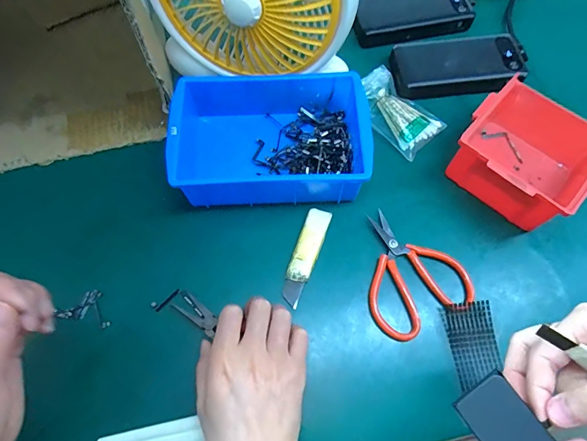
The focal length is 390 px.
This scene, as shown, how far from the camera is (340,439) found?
1.123ft

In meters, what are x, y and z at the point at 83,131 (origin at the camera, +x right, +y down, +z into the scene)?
(-0.250, -0.105, 0.465)

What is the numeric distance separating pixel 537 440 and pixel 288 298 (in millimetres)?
225

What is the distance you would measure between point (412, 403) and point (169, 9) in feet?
1.490

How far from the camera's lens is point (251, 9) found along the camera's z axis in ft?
1.206

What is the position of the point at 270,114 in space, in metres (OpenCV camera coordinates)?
(-0.028, -0.128, 0.472)

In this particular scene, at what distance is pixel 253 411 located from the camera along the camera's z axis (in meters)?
0.296

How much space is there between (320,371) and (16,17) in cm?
59.6

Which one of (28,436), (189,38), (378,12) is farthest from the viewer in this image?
(378,12)

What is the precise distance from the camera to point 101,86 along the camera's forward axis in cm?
49.1

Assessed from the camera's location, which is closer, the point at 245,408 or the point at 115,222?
the point at 245,408

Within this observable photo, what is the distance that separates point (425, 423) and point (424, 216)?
0.659ft

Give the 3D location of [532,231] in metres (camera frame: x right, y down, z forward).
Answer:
(0.254, 0.011, 0.414)

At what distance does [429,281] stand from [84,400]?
35.6 cm

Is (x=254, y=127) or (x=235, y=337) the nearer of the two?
(x=235, y=337)

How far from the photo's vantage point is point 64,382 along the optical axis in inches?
14.63

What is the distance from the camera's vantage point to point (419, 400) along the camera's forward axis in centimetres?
35.4

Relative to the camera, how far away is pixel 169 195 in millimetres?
427

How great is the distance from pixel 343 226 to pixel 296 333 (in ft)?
0.423

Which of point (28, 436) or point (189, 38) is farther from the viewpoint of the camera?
point (189, 38)

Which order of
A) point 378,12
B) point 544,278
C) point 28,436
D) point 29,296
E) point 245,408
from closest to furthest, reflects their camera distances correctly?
point 29,296
point 245,408
point 28,436
point 544,278
point 378,12

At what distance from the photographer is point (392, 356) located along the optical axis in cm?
37.1

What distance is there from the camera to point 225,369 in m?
0.308
